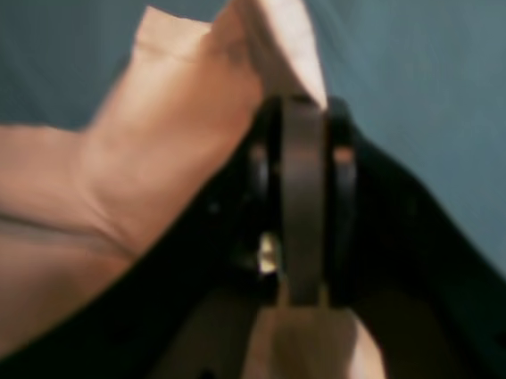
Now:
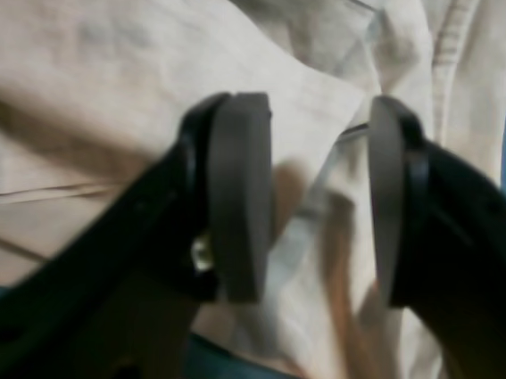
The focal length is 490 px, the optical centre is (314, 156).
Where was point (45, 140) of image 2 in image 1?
out of view
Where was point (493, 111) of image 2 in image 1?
out of view
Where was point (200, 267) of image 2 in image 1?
on the gripper
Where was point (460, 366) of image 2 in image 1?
on the gripper
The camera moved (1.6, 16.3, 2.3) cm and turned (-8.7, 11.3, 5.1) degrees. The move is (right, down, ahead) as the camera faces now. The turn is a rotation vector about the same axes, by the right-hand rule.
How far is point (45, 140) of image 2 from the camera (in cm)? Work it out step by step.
In image 1: out of view, so can't triangulate
Estimated depth ~ 18.6 cm
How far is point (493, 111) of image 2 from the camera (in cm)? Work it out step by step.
In image 1: out of view, so can't triangulate
Estimated depth ~ 16.8 cm
